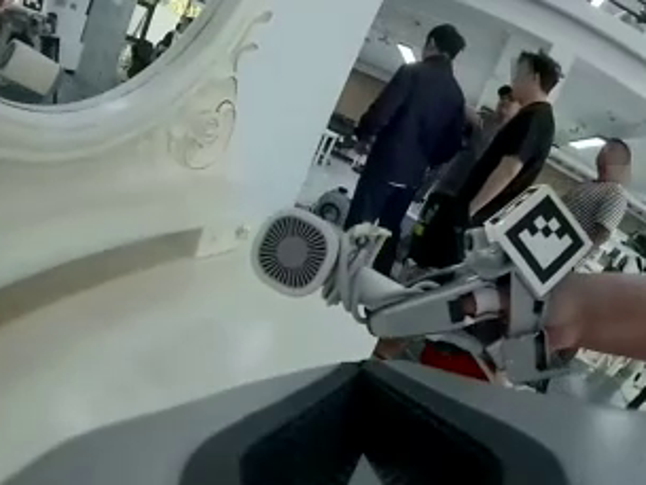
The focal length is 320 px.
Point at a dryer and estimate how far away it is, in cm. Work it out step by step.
Pixel: (295, 250)
Endpoints: (275, 290), (313, 215)
Size in pixels = √((313 − 275)² + (290 − 215)²) = 84 px
Actual size ≈ 7.4 cm
Distance from the camera = focal length × actual size / size in pixels = 320 × 7.4 / 84 = 28.2 cm
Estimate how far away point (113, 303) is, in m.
0.343
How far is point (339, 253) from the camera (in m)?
0.272
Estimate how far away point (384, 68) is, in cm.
425.4
